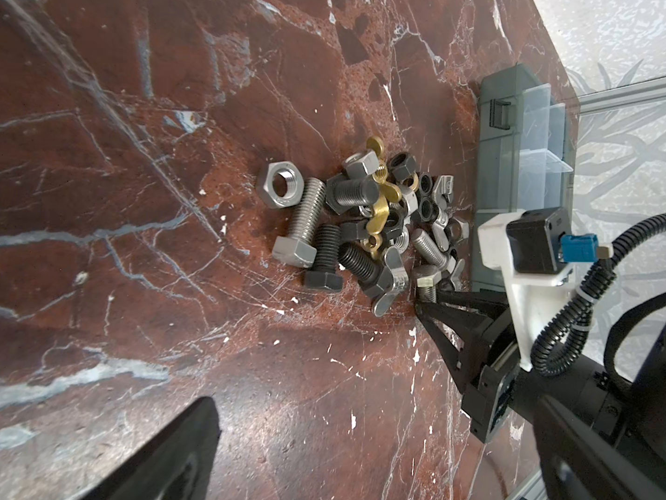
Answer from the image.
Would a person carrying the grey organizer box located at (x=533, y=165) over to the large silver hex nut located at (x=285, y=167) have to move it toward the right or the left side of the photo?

left

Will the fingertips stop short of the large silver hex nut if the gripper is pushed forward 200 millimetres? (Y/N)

N

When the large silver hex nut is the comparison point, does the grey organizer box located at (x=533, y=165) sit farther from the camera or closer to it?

farther

